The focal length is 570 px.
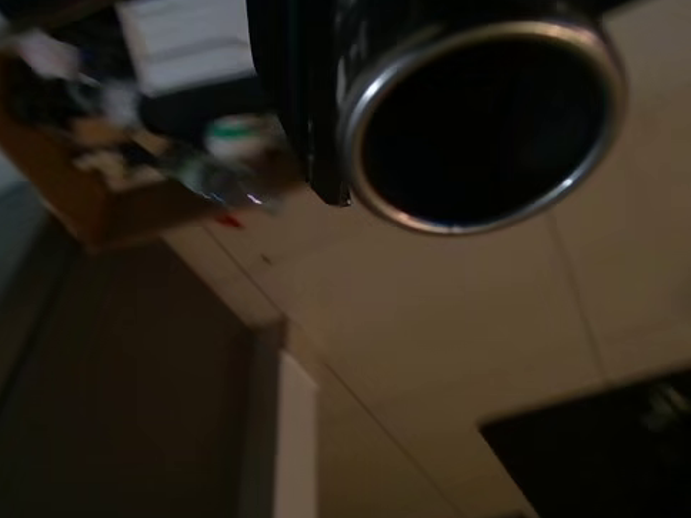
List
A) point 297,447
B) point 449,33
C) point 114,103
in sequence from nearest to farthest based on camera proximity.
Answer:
point 449,33
point 114,103
point 297,447

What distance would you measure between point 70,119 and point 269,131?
26.6 centimetres

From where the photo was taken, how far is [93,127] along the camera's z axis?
72.4cm

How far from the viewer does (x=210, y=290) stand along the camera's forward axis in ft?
3.529

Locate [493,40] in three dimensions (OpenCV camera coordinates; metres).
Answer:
(0.020, -0.030, 0.079)

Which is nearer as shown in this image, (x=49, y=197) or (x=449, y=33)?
(x=449, y=33)

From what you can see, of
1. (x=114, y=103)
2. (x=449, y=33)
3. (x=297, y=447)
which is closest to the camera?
(x=449, y=33)

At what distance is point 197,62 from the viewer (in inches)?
24.55

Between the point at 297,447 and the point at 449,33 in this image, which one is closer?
the point at 449,33

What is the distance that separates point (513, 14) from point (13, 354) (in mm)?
691

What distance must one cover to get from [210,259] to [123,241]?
0.895 feet

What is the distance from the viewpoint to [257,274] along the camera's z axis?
1072 mm

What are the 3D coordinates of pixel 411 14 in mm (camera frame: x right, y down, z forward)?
(9, -34, 80)

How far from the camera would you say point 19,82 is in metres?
0.694

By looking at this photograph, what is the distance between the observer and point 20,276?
2.178ft

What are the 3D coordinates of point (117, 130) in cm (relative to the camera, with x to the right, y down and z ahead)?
(-30.4, -17.1, 73.3)

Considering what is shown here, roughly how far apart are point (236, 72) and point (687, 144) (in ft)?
2.411

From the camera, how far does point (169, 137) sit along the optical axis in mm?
705

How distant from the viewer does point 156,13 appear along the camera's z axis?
23.77 inches

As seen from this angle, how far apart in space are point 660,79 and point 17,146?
91.2 cm

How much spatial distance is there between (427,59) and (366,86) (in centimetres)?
1.0

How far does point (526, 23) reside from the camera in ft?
0.258

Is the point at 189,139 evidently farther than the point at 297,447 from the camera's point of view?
No
